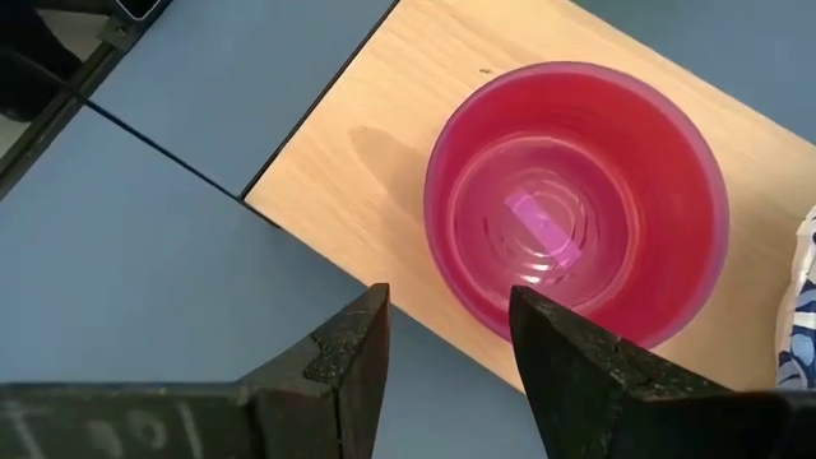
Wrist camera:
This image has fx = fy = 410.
the depth at the purple bowl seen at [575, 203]?
(1) 203 mm
(2) 426 mm
1
Quick one: is the purple bowl leftward of the tool tip?
(1) No
(2) Yes
1
